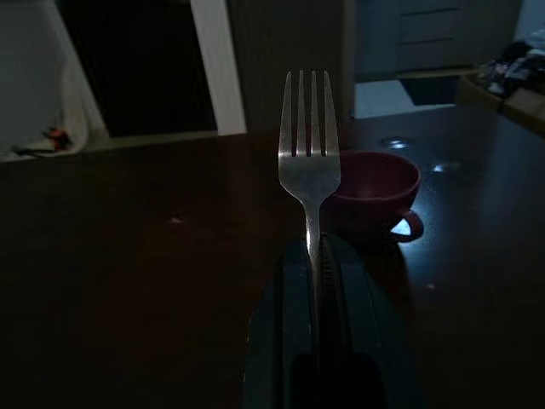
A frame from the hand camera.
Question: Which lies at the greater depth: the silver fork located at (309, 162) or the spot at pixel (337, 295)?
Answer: silver fork located at (309, 162)

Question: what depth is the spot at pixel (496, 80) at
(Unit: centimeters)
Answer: 141.8

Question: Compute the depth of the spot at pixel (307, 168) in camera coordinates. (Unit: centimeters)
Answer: 12.3

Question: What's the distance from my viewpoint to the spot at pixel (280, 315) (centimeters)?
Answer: 7.2

